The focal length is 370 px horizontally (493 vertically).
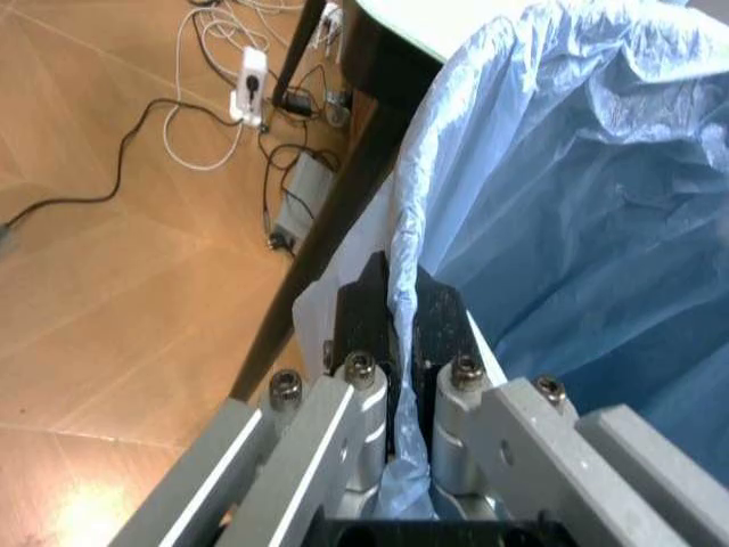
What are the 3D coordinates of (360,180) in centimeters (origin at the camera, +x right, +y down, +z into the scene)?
(-0.1, -7.6, 38.9)

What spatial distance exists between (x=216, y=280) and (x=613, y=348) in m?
0.878

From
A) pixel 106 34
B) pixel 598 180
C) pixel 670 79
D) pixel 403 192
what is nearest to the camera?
pixel 403 192

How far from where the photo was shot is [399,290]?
10.4cm

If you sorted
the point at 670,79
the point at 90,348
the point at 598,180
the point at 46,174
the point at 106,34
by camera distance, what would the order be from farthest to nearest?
1. the point at 106,34
2. the point at 46,174
3. the point at 90,348
4. the point at 598,180
5. the point at 670,79

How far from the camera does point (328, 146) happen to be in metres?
1.310

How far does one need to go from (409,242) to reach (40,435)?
0.841m

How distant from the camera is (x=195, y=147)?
1.053 m

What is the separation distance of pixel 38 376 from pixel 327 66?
3.763ft

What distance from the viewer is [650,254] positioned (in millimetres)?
192

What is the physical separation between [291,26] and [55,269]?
108.9cm

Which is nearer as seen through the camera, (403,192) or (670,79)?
(403,192)

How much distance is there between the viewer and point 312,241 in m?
0.440

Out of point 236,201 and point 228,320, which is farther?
point 236,201

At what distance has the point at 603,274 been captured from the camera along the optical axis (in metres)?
0.206

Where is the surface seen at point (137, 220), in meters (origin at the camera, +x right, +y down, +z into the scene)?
(-0.547, -0.104, 0.896)

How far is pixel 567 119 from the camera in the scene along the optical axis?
163 millimetres

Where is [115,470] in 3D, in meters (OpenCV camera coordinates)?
(-0.462, 0.271, 0.690)

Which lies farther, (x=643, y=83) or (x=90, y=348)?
(x=90, y=348)

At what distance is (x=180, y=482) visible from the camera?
0.068m

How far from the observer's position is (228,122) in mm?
1144

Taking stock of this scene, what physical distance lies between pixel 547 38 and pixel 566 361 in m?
0.154
